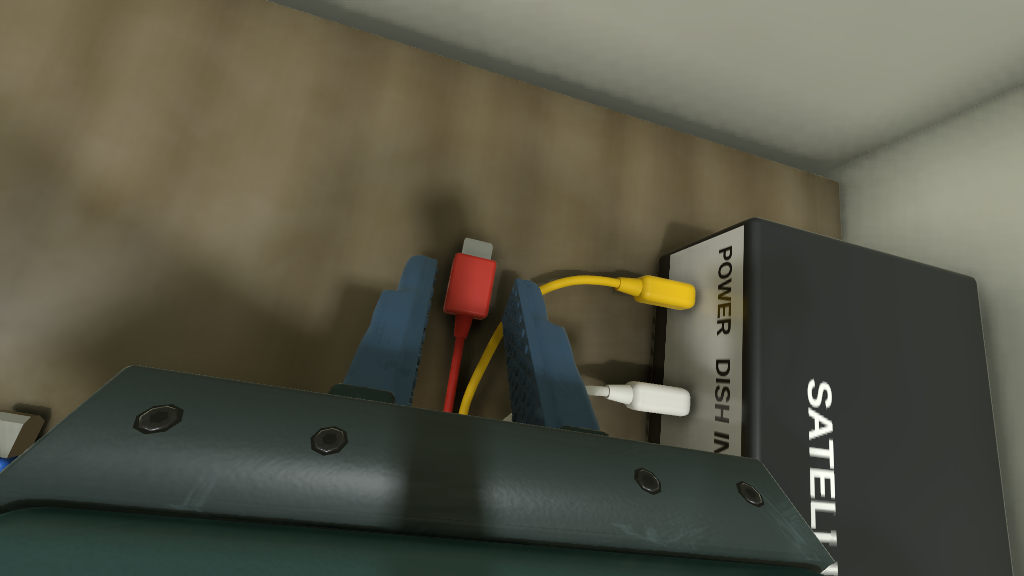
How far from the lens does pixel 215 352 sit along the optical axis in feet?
0.517

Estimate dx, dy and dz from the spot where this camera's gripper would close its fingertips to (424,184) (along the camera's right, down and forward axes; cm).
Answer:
(-2.8, -5.2, 4.0)

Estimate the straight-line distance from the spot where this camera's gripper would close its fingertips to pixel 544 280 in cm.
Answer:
5.7

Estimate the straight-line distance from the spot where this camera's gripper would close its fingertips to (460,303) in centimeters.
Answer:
2.4

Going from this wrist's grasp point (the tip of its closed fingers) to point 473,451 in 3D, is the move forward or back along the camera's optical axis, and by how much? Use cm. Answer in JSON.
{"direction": "back", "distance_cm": 9.2}

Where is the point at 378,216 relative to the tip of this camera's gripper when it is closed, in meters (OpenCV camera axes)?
(-0.047, -0.035, 0.032)

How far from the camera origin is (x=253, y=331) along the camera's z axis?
0.532 feet

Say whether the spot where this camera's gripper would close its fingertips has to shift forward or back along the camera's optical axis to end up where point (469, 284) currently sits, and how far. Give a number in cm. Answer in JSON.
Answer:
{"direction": "forward", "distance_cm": 2.5}

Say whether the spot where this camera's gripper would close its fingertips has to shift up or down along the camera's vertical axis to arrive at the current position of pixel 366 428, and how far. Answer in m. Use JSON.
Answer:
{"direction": "down", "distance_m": 0.020}

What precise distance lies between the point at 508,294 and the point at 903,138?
10.27 inches

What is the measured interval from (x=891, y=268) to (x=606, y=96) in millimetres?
168

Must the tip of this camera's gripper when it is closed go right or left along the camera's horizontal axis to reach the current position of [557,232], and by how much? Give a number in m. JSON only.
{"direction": "right", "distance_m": 0.040}

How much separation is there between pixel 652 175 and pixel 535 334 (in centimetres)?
15.5

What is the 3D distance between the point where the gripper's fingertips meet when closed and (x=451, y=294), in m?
0.025

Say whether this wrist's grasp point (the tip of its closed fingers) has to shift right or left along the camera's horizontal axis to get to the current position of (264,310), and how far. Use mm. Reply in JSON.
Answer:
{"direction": "left", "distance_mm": 89}

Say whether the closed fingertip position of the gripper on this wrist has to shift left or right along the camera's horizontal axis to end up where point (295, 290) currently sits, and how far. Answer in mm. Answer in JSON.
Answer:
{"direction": "left", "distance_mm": 79}

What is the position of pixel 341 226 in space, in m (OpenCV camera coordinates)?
(-0.079, -0.028, 0.179)

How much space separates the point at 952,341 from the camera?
171 mm

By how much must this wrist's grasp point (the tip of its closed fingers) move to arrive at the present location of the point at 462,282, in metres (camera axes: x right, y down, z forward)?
(-0.007, -0.003, 0.024)

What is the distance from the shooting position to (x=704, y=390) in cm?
16.3
